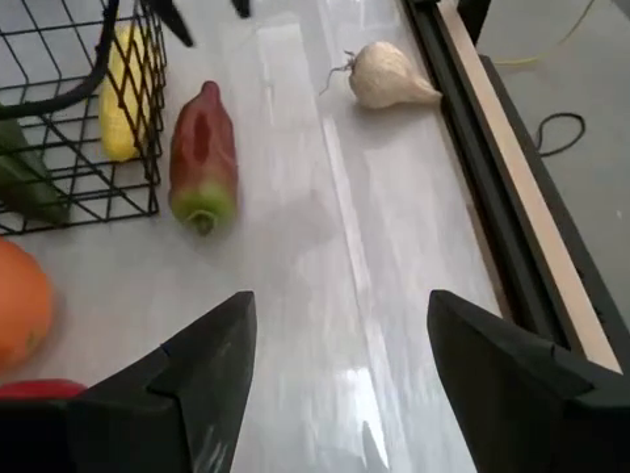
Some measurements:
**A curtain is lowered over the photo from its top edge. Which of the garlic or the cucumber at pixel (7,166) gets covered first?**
the garlic

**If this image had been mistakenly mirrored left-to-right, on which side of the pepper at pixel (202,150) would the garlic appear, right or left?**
left

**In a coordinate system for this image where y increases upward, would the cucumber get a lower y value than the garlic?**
yes

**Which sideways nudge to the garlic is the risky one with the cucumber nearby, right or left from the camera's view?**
left

